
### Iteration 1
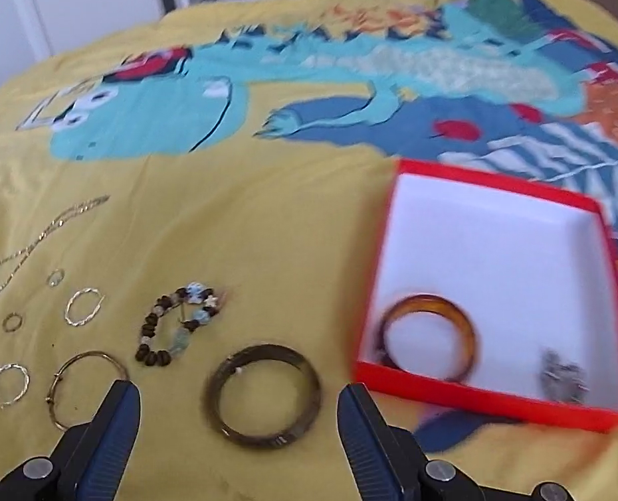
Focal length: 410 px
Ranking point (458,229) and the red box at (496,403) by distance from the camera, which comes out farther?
Point (458,229) is deeper.

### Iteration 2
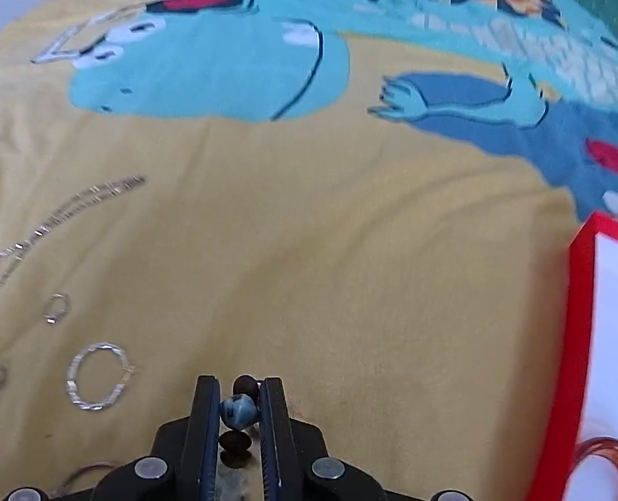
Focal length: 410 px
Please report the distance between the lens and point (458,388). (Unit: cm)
Around 19.0cm.
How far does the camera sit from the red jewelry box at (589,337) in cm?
Approximately 16.9cm.
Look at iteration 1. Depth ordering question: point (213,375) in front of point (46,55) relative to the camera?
yes
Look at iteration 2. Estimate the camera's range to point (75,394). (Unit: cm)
Its depth is about 18.4cm.
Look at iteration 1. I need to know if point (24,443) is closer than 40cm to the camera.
yes
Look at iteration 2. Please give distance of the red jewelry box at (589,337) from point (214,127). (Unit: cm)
Just about 29.8cm.
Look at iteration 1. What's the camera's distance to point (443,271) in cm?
Point (443,271) sits about 32.1cm away.
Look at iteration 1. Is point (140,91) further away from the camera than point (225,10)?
no
